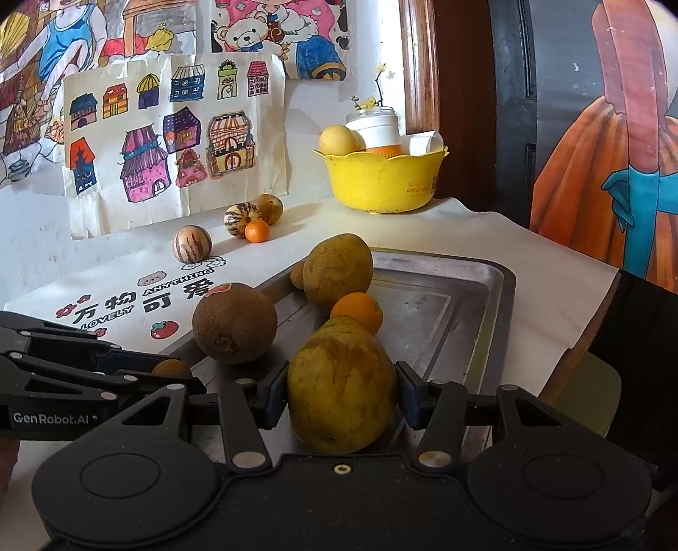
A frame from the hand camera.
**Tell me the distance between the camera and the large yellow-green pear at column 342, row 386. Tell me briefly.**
Somewhere near 107 millimeters.

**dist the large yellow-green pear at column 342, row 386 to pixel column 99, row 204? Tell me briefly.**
Around 459 millimeters, point to point.

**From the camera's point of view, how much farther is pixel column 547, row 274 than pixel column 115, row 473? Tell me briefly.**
Roughly 249 millimeters farther from the camera.

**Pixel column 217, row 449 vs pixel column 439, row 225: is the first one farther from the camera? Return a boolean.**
False

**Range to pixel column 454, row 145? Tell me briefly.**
Looks like 536 millimeters.

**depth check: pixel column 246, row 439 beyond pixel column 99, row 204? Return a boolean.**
False

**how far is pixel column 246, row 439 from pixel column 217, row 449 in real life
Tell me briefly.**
92 millimeters or so.

